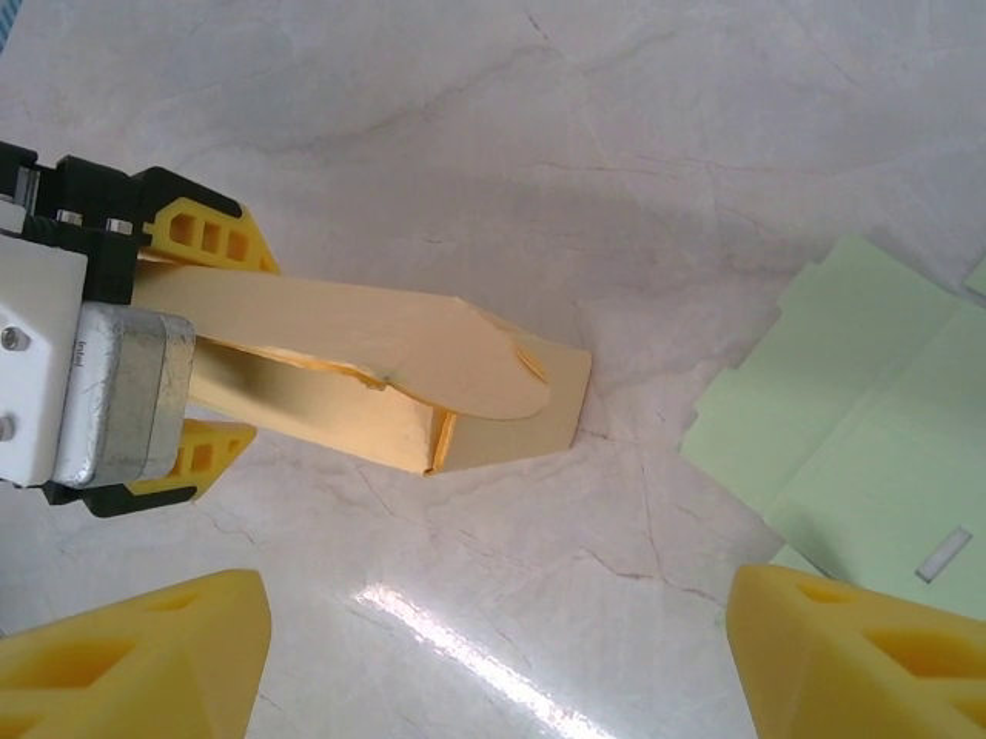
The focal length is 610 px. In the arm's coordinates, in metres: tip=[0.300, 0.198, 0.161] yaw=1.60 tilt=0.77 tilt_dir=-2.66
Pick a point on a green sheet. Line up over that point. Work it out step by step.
Green sheet: pixel (848, 430)
Where the gripper would land: (654, 542)
Gap right in the image ≈ 0.068 m
Gap up in the image ≈ 0.037 m
Image right, in the arm's axes = (cos(yaw), sin(yaw)) = (cos(1.60), sin(1.60)) = (-0.029, 1.000)
Image up, in the arm's axes = (-sin(yaw), cos(yaw)) = (-1.000, -0.029)
Move = gap right * image right + gap up * image up = 0.068 * (-0.029, 1.000) + 0.037 * (-1.000, -0.029) = (-0.039, 0.067) m
New position = tip + move = (0.300, 0.198) + (-0.039, 0.067) = (0.261, 0.265) m
Length of the move = sqrt((-0.039)^2 + 0.067^2) = 0.078 m
Lined up already (within 0.02 m)? 0.078 >= 0.02, so no
